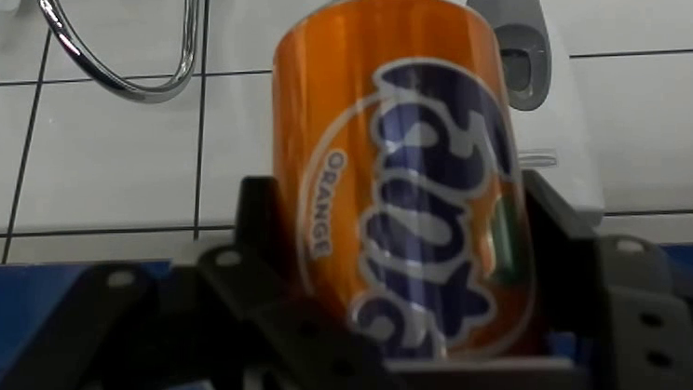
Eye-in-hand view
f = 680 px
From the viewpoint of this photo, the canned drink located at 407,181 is 13 centimetres away.
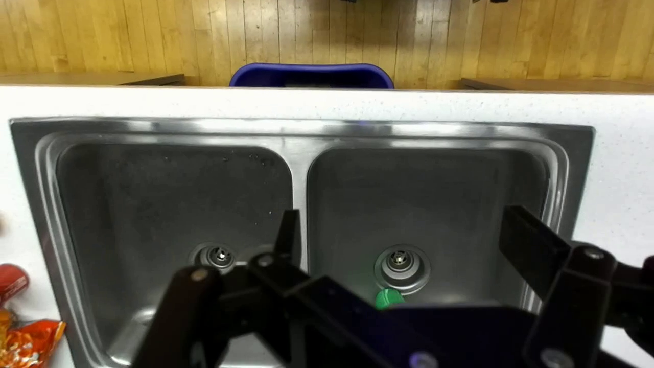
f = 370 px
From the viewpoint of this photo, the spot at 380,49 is 142 centimetres away.
